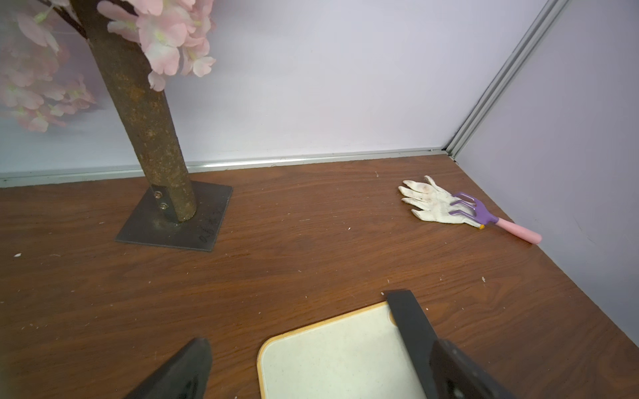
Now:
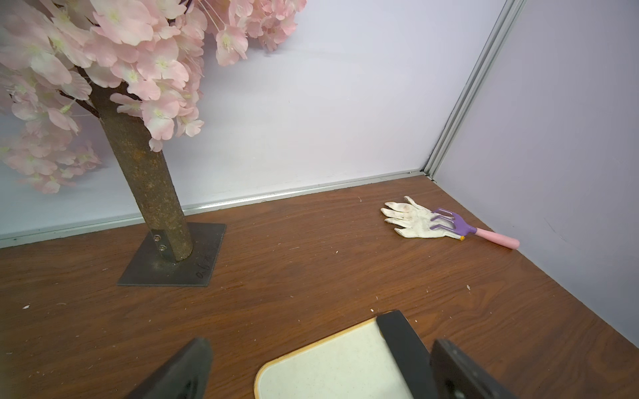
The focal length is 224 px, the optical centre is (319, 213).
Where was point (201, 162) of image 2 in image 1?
[208, 114]
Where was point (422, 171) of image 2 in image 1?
[445, 150]
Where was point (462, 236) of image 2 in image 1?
[482, 225]
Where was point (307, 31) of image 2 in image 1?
out of view
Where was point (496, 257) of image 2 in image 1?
[515, 250]
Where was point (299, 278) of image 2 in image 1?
[308, 252]
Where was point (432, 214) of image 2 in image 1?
[453, 198]
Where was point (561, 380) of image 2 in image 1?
[569, 382]
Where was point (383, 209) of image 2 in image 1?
[401, 188]
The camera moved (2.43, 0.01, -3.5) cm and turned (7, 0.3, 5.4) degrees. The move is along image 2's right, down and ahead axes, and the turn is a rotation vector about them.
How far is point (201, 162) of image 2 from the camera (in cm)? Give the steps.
Same point in image 1: (208, 114)
Lens distortion: small
With the camera's turn undone = (208, 114) rotated by (-7, -0.3, -5.4) degrees = (204, 155)
Parallax in y = 155 - 162 = -7 px, too small to triangulate
Depth by eye ~ 46.5 cm
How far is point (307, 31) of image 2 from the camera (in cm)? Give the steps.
Same point in image 1: out of view, so can't triangulate
Depth by eye ~ 39.9 cm
